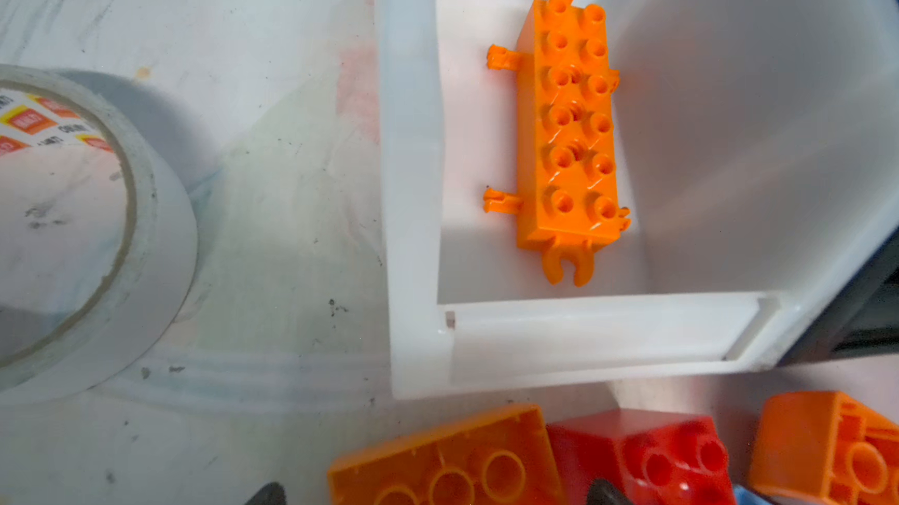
[request] If the red brick @ (660, 472) were nudged slightly to the right in the image, would the gap between it and the upside-down orange brick @ (449, 494) in the photo shrink?
[reply] No
[request] In a left-right mirrored copy of the photo, which side of the red brick @ (660, 472) is the upside-down orange brick @ (449, 494) on, left or right?
[reply] Right
